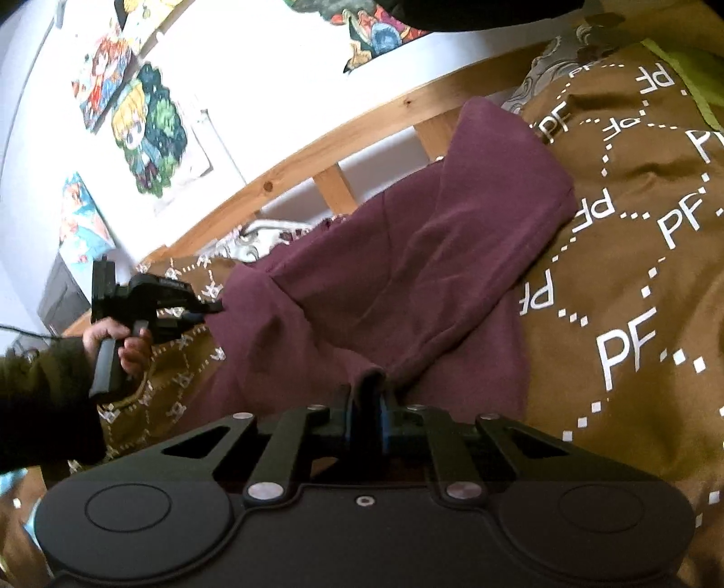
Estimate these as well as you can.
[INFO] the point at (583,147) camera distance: 7.1in.
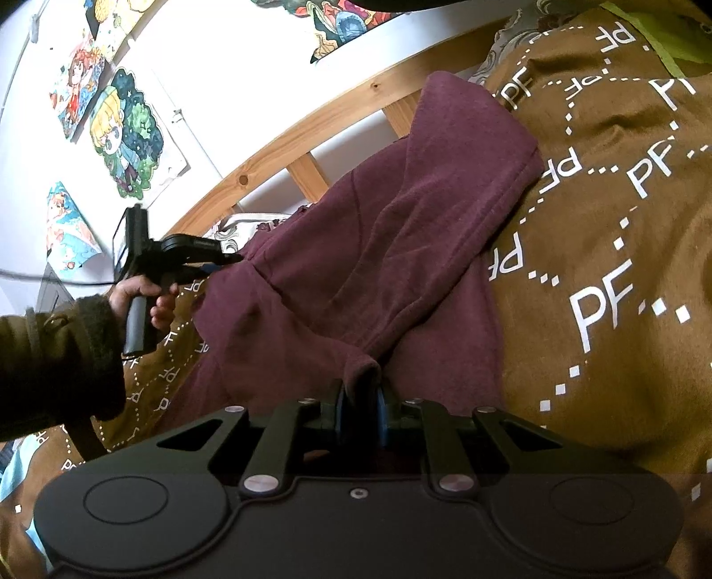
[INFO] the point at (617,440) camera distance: 2.8in.
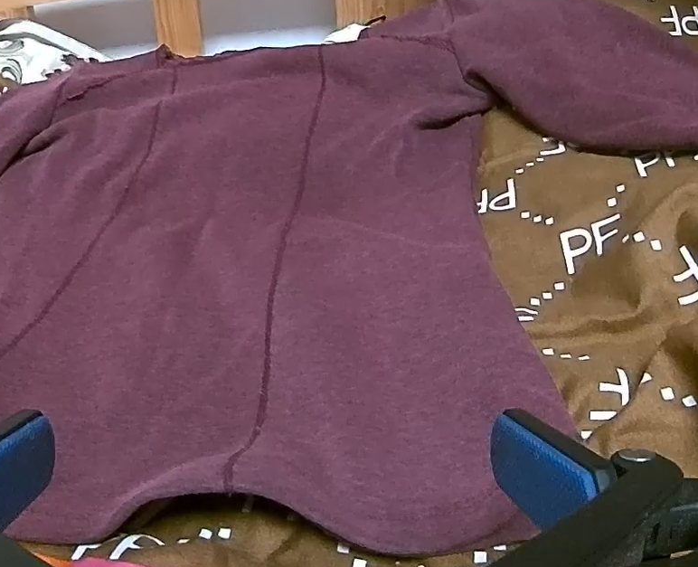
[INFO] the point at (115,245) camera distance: 15.2in.
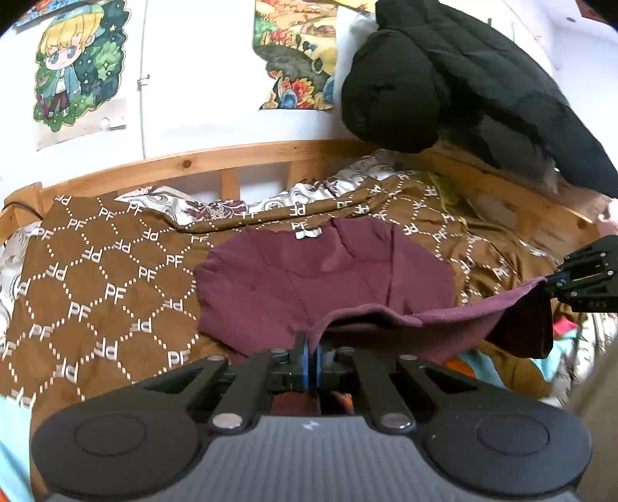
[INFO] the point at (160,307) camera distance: 15.4in.
